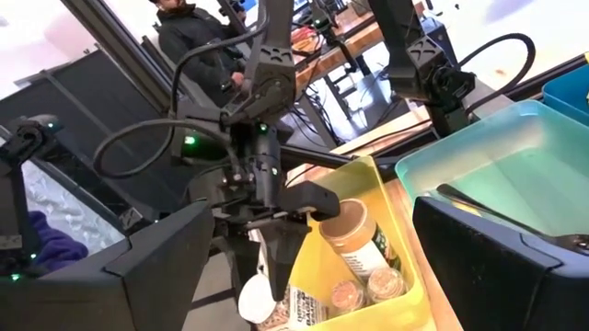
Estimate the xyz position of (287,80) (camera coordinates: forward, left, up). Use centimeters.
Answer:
(34.7, 0.5, 9.7)

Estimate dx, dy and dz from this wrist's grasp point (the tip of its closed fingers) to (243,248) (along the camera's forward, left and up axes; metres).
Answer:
(0.213, 0.062, -0.072)

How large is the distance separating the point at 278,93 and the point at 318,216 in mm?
145

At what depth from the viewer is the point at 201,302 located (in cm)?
198.0

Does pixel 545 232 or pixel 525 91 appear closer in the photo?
pixel 545 232

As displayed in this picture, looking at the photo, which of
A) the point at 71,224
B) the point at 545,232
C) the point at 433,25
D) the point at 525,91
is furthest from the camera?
the point at 71,224

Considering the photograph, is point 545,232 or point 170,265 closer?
point 170,265

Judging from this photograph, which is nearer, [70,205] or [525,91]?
[525,91]

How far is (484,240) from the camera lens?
74 mm

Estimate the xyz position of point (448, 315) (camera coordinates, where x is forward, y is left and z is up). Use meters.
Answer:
(0.301, -0.159, -0.154)

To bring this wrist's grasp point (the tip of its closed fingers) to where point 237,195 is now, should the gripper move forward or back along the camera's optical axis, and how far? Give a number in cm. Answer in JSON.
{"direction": "forward", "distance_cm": 18.8}

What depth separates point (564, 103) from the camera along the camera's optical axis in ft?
1.109

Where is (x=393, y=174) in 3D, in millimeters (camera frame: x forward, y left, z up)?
(494, -167, -17)

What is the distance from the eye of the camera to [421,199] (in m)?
0.105

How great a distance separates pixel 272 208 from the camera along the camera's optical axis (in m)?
0.302

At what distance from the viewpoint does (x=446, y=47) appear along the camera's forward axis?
1.952 m

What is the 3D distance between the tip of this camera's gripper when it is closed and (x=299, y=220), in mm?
207

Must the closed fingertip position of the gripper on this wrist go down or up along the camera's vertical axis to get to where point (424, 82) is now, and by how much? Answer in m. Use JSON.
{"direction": "up", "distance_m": 0.131}

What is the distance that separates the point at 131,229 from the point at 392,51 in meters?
0.595

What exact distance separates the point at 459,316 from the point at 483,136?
389 mm

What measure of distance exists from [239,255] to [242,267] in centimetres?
1.3

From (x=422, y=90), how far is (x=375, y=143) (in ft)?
0.678

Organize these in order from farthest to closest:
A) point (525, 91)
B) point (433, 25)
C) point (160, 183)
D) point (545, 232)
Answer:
point (160, 183), point (433, 25), point (525, 91), point (545, 232)

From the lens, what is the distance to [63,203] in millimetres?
2190

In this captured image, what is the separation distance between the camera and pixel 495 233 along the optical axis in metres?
0.075

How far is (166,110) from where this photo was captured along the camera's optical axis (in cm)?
46.6

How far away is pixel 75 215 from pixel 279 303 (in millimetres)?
2505
